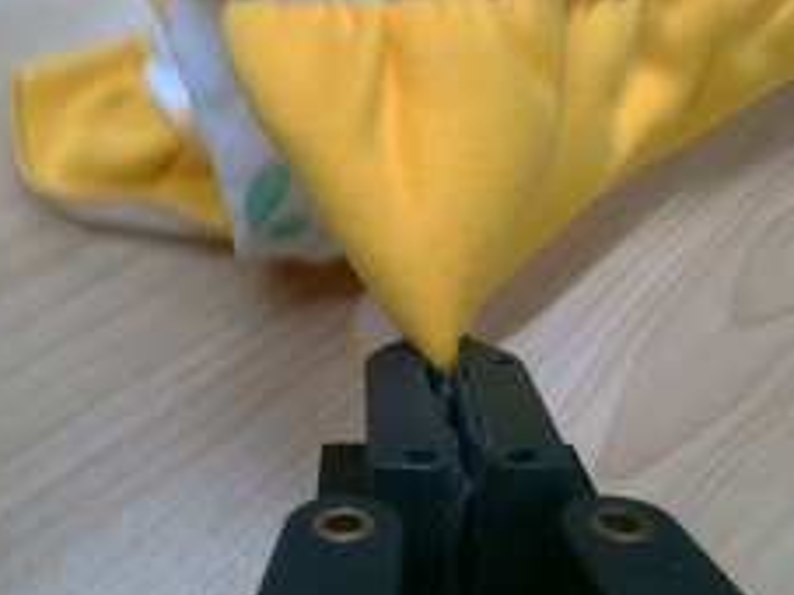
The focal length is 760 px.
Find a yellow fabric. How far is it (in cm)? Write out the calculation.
Position in the image: (106, 152)
Endpoints: (27, 178), (182, 134)
Size in pixels = sqrt((182 - 27)^2 + (178 - 134)^2) = 161 px
Real size: about 3.5 cm
Depth = focal length * real size / size in pixels = 760 * 3.5 / 161 = 16.5 cm
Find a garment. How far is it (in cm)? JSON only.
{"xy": [390, 99], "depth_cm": 10.2}
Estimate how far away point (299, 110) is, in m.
0.097
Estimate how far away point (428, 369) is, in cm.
10.7
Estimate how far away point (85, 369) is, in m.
0.150
